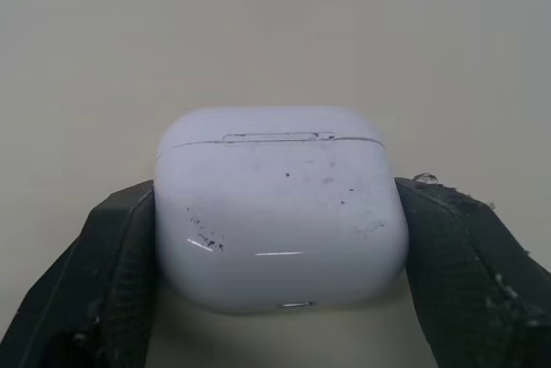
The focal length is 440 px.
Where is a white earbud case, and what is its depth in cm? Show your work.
Position in the image: (281, 207)
Opposite edges: (156, 214), (400, 202)
Span in pixels = √((400 - 156)² + (214 - 202)²) = 244 px
Physical span ≈ 4.7 cm
Depth = focal length · physical span / span in pixels = 440 · 4.7 / 244 = 8.5 cm
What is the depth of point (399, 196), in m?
0.089
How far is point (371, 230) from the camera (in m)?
0.081
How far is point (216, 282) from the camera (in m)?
0.079
